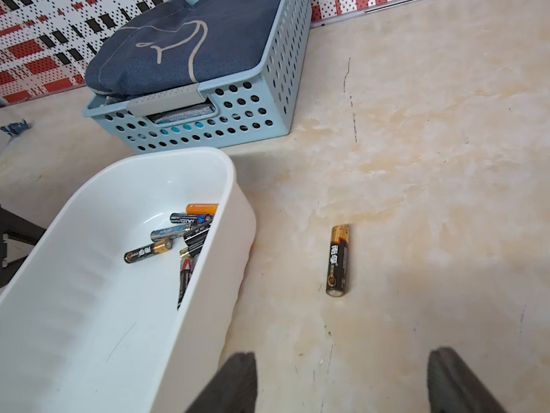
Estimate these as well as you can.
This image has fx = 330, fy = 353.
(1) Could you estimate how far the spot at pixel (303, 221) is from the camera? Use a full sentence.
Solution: The distance between the lens and the spot at pixel (303, 221) is 11 in.
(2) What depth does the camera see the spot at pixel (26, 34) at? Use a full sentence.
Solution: The distance from the camera to the spot at pixel (26, 34) is 27 in.
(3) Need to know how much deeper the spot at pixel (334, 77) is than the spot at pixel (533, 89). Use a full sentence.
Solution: Along the depth axis, the spot at pixel (334, 77) lies beyond the spot at pixel (533, 89) by 5 in.
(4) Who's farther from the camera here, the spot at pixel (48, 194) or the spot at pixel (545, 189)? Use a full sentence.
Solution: Between the spot at pixel (48, 194) and the spot at pixel (545, 189), the object deeper in the scene is the spot at pixel (48, 194).
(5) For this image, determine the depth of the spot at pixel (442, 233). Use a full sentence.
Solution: In camera coordinates, the spot at pixel (442, 233) has a depth of 9 in.
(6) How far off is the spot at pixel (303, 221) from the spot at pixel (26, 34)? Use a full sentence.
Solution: A string stretched from the spot at pixel (26, 34) to the spot at pixel (303, 221) would measure 28 in.
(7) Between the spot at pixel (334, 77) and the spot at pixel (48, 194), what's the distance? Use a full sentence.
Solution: The actual distance between the spot at pixel (334, 77) and the spot at pixel (48, 194) is close to 16 in.
